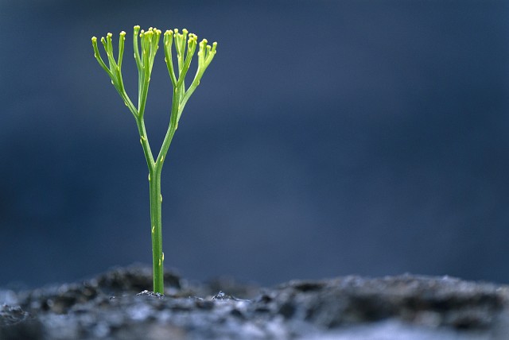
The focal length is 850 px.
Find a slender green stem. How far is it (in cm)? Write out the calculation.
Location: (140, 111)
Edges: (157, 30), (159, 292)
Size in pixels = √((159 − 157)² + (292 − 30)²) = 262 px
Physical size ≈ 7.9 cm
Depth = focal length × physical size ÷ size in pixels = 850 × 7.9 ÷ 262 = 25.6 cm
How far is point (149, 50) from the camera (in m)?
0.258
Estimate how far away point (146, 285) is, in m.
0.303
